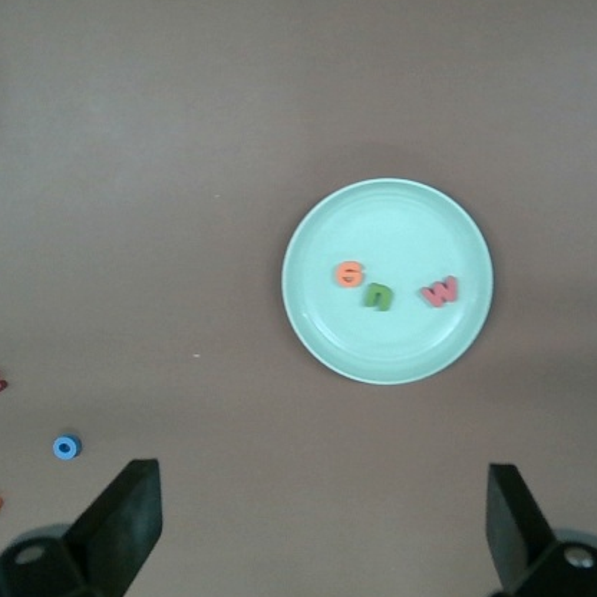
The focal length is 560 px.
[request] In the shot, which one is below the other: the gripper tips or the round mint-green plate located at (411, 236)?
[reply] the gripper tips
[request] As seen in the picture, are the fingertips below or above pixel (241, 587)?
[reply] above
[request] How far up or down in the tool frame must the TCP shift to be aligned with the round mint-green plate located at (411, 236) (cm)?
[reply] 5.2 up
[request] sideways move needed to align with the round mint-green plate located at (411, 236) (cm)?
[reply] 5.9 right
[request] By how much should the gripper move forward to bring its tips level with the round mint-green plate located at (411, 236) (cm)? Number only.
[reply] 38.3
